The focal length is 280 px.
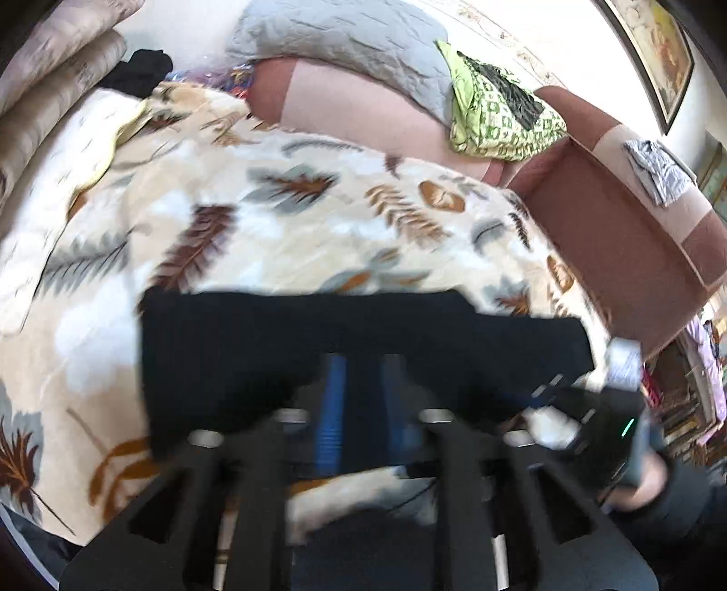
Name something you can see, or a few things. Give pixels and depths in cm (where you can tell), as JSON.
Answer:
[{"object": "pants", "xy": [255, 345], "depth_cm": 18.2}, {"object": "green patterned cloth", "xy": [500, 118], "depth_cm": 57.2}, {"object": "grey quilt", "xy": [345, 41]}]

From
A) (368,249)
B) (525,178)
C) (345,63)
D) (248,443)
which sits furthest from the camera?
(525,178)

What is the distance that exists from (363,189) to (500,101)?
546 mm

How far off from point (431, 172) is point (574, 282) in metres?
0.48

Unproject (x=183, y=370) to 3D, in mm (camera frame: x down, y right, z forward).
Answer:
(48, -116, 153)

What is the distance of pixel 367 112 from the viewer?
0.58 metres

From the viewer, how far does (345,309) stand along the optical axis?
23.3cm

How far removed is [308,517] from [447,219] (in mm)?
494

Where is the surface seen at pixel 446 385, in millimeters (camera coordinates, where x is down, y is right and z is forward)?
(78, 76, 230)

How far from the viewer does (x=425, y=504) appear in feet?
0.60

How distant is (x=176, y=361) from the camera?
0.15 m

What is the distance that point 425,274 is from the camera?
0.35 meters

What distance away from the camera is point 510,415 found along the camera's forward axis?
0.25 m

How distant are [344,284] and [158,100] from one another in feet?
1.96

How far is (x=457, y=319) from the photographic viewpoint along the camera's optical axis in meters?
0.28

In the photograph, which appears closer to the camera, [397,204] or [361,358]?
[361,358]

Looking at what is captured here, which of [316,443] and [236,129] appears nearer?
[316,443]

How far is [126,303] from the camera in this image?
0.540 feet
